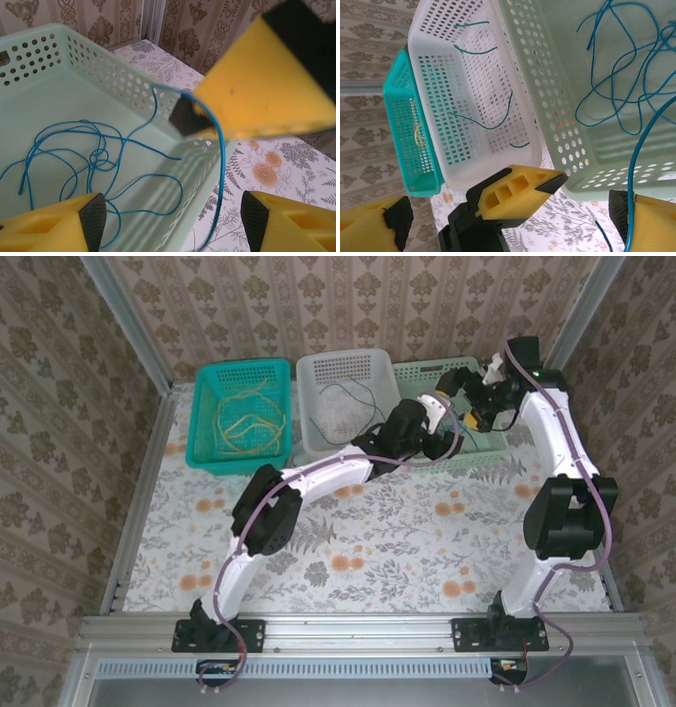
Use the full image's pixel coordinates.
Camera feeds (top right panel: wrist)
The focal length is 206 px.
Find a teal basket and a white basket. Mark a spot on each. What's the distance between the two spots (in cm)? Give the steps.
Teal basket: pixel (398, 121), depth ≈ 64.4 cm
White basket: pixel (472, 68), depth ≈ 46.2 cm
Difference across the image ≈ 28.9 cm
Depth difference = 64.4 − 46.2 = 18.2 cm
Straight-line distance = √(difference across the image² + depth difference²) = √(28.9² + 18.2²) = 34.2 cm
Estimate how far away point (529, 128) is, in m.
0.23
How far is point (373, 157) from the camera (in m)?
0.76
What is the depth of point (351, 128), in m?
0.72
